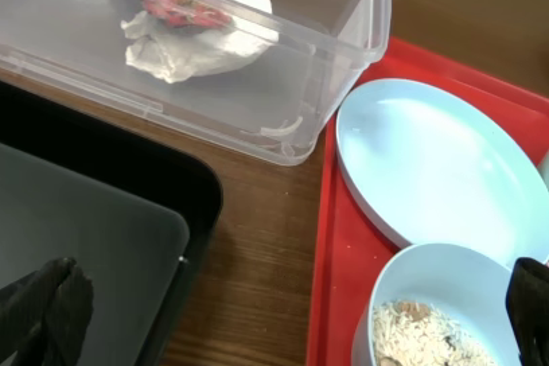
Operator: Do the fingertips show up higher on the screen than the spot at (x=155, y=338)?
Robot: yep
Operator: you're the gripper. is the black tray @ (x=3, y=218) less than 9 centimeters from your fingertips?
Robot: nope
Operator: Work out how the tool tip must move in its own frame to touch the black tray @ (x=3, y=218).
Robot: left 14.9 centimeters; down 6.6 centimeters; forward 10.4 centimeters
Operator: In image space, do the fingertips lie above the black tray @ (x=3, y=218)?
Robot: nope
